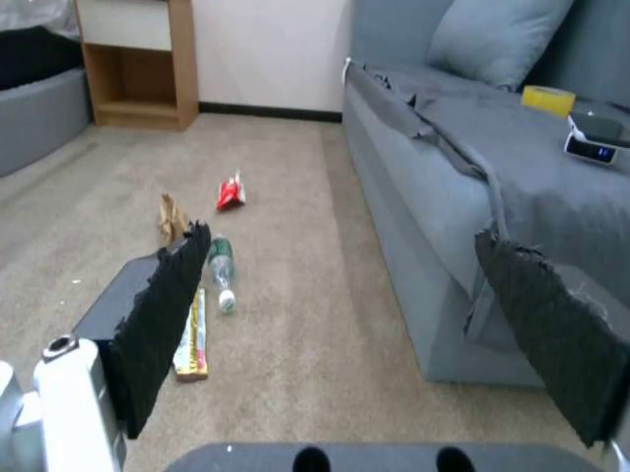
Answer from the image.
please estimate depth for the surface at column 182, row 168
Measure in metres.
1.215 metres
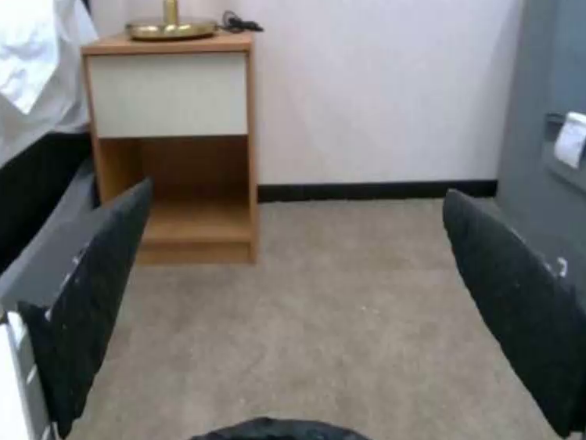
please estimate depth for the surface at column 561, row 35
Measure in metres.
1.071 metres
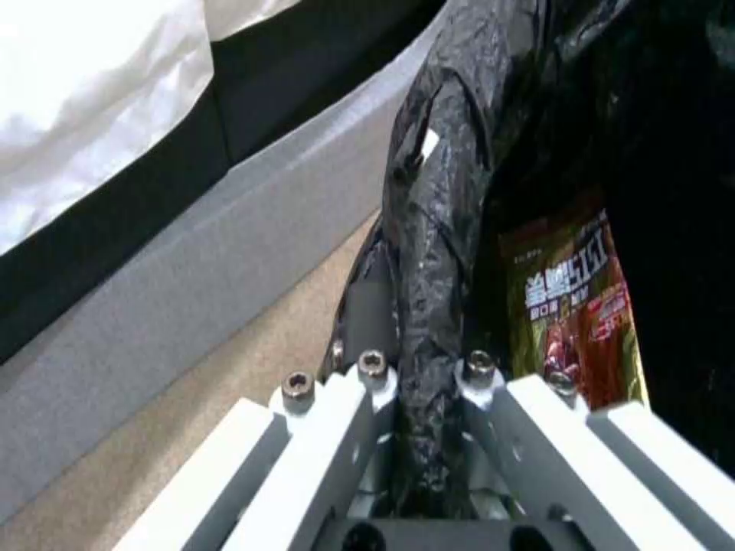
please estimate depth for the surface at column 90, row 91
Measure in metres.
0.260 metres
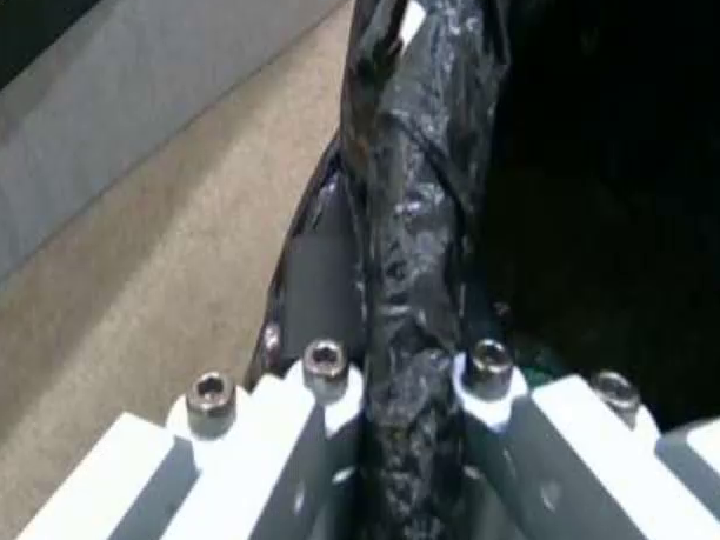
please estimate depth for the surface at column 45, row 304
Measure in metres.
0.535 metres
